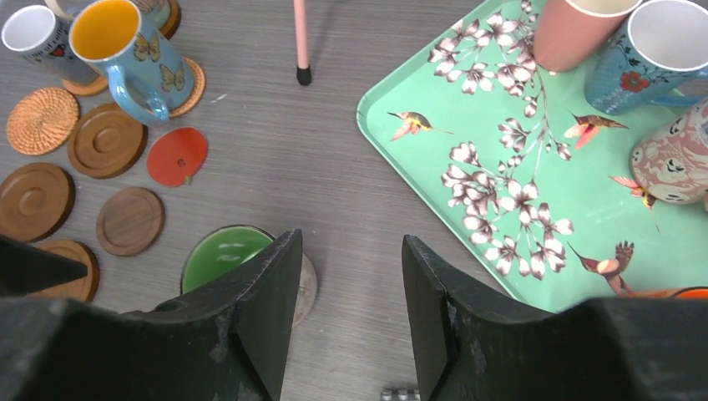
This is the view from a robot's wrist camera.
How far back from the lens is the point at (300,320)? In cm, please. Approximately 39.7 cm.
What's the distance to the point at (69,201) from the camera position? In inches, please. About 18.5 in from the camera.
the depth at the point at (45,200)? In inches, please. Around 18.6 in.
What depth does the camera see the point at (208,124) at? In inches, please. The depth is 19.1 in.
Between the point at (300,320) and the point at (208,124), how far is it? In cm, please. 28.8 cm
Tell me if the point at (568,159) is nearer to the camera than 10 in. no
